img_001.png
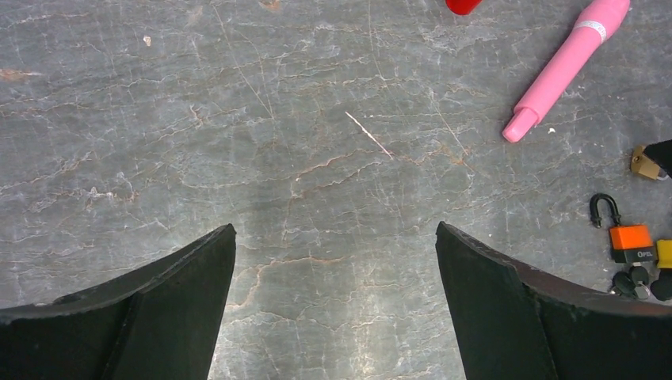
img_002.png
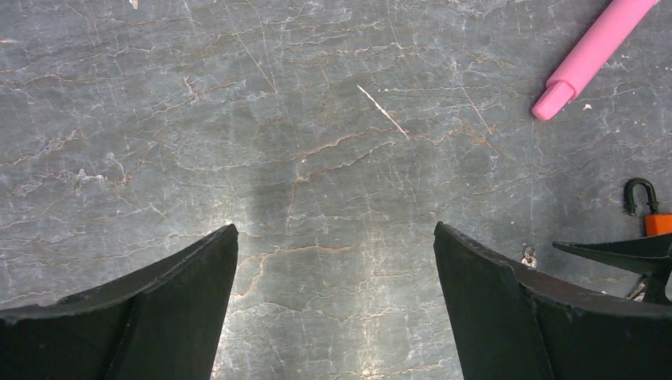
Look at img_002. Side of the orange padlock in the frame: right.
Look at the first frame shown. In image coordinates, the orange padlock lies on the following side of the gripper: right.
